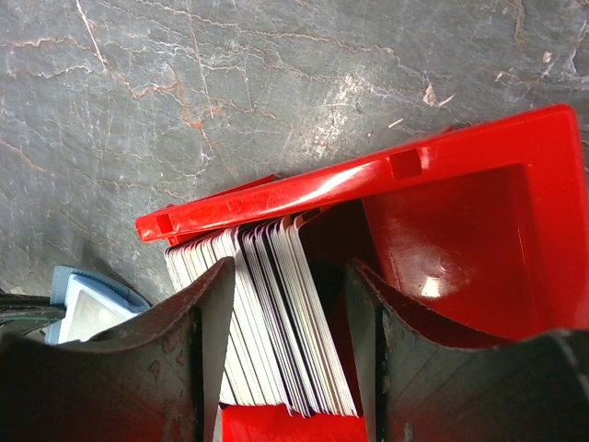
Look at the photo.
Tell me how far into the scene the spot at pixel 263,318 sits, measured from the camera.
=> 15.1 centimeters.
what is distance of the spot at pixel 270,426 to the camera
=> It's about 16.9 centimeters away.
What's the range from the camera to the spot at pixel 223,401?
=> Maybe 18.1 centimeters.
